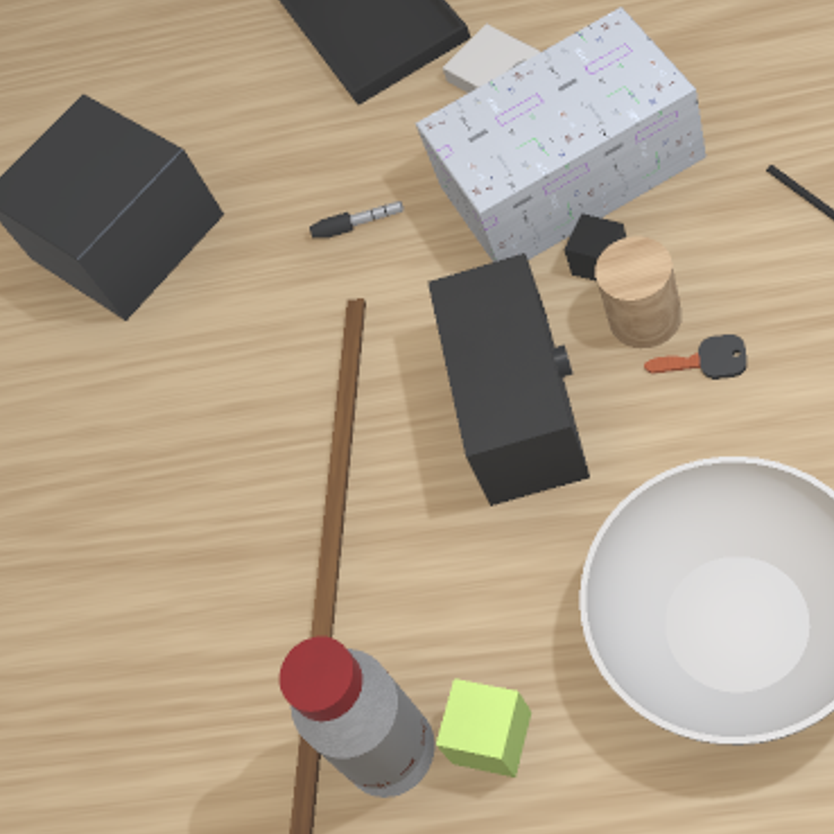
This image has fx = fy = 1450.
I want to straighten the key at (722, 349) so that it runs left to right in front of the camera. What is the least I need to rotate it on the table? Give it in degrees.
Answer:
0
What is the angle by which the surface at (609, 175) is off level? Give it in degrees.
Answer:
90
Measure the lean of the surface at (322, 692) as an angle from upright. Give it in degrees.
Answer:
89
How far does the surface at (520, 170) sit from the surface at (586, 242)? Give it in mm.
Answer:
50
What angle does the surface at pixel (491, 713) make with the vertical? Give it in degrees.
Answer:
90
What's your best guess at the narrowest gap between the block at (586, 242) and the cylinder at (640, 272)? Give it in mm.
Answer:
8
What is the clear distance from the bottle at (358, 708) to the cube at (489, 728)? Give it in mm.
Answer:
9
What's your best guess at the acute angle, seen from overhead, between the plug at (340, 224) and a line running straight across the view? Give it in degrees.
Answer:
9
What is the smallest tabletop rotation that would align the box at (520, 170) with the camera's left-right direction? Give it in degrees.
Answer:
27
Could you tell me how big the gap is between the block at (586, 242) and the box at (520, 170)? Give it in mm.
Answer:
8
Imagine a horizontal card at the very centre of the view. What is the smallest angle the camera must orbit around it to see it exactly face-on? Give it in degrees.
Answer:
33
